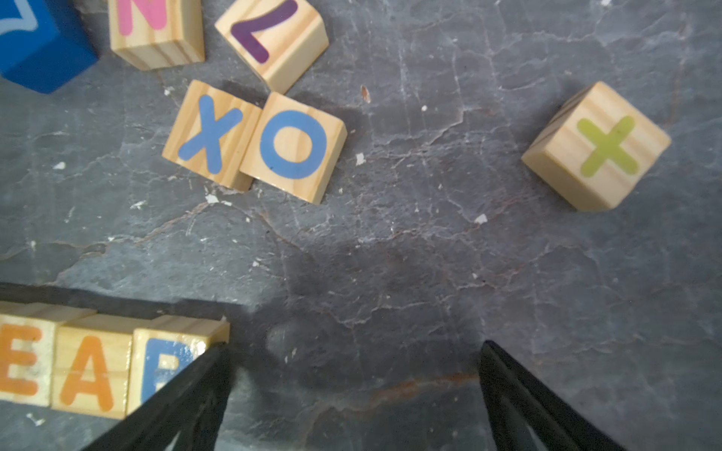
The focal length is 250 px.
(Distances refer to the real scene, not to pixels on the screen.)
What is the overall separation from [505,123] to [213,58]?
0.126m

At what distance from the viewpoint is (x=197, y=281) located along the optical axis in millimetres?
106

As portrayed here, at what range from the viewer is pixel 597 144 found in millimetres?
85

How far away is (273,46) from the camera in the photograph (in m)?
0.093

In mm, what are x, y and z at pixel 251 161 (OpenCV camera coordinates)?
(-38, -19, 92)

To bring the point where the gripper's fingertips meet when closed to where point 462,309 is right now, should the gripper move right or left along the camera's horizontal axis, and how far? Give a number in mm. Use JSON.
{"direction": "right", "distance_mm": 42}

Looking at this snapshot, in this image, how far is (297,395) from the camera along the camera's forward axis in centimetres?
10.2

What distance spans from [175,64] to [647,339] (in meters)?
0.216

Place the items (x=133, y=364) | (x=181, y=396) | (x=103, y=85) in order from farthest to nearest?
(x=103, y=85), (x=133, y=364), (x=181, y=396)

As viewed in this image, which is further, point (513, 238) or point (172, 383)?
point (513, 238)

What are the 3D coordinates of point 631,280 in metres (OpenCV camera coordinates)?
(0.106, 0.022, 0.096)

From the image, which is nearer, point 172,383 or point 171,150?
point 172,383

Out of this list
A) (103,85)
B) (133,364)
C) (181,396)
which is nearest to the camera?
(181,396)

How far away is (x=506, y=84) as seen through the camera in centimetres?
10.1

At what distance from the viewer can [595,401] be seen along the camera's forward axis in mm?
95

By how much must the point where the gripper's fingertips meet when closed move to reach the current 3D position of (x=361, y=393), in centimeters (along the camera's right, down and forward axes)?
(0.2, 1.4, 0.5)

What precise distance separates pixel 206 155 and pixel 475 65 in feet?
0.362

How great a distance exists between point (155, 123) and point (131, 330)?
0.262ft

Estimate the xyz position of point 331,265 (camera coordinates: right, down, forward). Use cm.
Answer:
(-0.9, 1.8, 10.3)

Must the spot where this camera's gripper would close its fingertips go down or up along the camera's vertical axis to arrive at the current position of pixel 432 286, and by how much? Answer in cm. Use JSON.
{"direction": "up", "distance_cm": 2.5}

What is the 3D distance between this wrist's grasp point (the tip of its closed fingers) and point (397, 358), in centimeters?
1.7

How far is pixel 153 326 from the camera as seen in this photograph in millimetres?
95

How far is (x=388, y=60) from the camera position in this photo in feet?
0.344

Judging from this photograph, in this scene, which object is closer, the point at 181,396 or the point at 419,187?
the point at 181,396

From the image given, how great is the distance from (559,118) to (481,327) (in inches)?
3.10

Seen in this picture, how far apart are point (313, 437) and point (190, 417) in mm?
53

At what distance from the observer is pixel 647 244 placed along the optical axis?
96 mm
